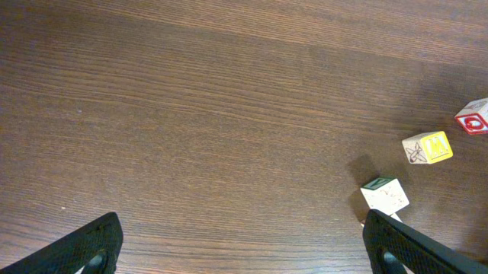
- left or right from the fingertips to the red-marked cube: Right
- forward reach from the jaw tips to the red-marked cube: 0.20 meters
